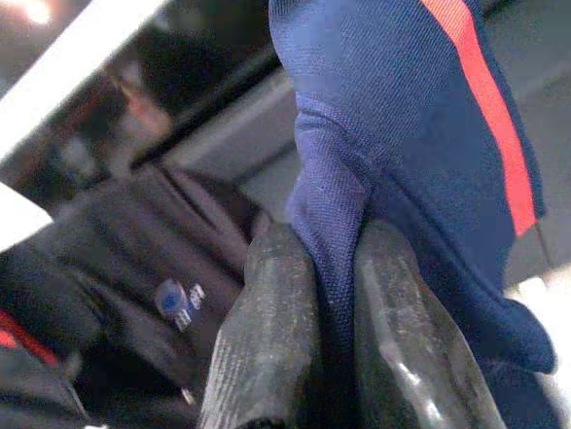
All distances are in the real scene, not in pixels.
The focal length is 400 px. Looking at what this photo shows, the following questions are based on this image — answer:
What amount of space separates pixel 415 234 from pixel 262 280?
0.192 ft

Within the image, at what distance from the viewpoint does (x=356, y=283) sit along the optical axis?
0.227 feet

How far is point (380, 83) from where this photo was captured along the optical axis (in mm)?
98

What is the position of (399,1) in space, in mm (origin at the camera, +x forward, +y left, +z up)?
(100, -29, 54)

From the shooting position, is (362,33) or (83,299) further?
(83,299)

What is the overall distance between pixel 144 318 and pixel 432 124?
0.362 meters

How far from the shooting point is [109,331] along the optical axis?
37.0 cm

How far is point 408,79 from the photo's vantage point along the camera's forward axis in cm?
10.0

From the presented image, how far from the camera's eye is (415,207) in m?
0.107

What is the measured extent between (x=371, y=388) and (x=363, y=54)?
7.8 centimetres

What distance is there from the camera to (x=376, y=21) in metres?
0.100

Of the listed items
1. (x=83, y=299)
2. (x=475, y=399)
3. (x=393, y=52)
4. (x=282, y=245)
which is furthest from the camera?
(x=83, y=299)

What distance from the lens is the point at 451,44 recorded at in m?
0.104

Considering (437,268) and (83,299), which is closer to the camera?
(437,268)

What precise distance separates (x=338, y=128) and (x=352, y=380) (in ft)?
0.184

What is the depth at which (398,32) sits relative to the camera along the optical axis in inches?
3.91

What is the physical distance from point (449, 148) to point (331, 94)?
0.139 feet

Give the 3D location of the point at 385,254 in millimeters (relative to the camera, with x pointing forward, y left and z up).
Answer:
(69, -18, -7)

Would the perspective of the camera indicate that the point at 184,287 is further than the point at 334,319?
Yes

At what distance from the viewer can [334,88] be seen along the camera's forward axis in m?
0.099

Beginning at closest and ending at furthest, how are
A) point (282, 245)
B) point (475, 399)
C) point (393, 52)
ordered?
1. point (475, 399)
2. point (282, 245)
3. point (393, 52)

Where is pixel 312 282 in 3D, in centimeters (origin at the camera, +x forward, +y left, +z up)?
(6.8, -0.5, -1.2)
